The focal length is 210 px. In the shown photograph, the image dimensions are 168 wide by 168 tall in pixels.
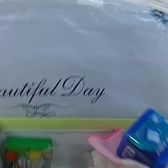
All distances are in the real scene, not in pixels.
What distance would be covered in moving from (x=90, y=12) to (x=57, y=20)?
0.038 metres

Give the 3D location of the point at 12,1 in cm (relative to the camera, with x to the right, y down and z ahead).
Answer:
(-7.3, -9.1, 19.6)

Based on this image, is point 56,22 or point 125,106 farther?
point 125,106

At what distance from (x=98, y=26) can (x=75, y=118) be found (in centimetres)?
11.8

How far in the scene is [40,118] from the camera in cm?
24.7

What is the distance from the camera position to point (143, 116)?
22.6 cm

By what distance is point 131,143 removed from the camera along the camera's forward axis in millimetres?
206

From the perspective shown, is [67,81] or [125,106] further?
[125,106]

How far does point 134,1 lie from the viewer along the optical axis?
238 mm

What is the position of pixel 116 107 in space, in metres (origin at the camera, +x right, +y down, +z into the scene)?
(0.044, 0.031, 0.271)

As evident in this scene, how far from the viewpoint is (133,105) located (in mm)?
276

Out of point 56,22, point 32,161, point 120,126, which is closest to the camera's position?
point 56,22

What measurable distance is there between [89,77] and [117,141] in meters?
0.086

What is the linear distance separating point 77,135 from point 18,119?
0.260 ft

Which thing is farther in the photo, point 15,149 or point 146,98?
point 146,98

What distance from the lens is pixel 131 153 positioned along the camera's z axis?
20.9cm

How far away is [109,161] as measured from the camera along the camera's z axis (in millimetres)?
217

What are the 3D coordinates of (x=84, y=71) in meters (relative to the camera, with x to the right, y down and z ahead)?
(0.001, -0.015, 0.243)

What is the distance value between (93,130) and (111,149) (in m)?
0.041

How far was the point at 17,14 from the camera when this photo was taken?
0.663 feet

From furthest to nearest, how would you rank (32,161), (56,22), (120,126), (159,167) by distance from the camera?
(120,126), (32,161), (56,22), (159,167)

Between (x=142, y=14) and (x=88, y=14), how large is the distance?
0.067 meters

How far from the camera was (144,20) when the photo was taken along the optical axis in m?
0.236
